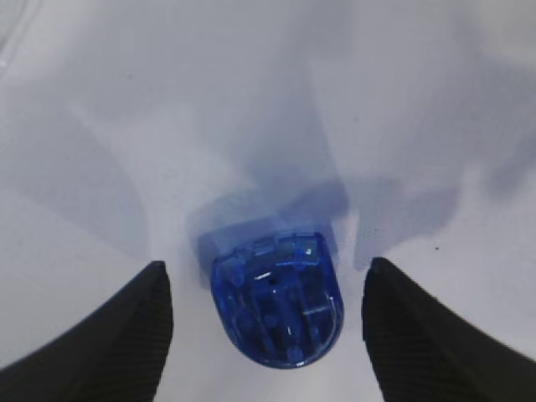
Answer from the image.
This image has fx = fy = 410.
For this image, determine the depth of the blue sharpener seen at (x=276, y=296).
122mm
Can you estimate how wide the blue sharpener seen at (x=276, y=296) actually is?
36mm
